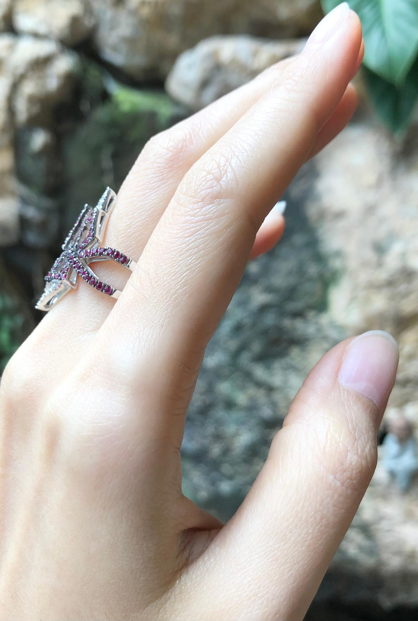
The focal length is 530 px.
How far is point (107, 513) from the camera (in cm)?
8.5
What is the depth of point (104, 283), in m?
0.107
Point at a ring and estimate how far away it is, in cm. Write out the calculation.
Position in the image: (83, 254)
Edges: (46, 310), (115, 195)
Size in pixels = sqrt((115 - 46)^2 + (310 - 195)^2) = 134 px
Physical size: about 2.9 cm
Distance from the camera = focal length * physical size / size in pixels = 530 * 2.9 / 134 = 11.5 cm
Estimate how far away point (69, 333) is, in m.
0.111
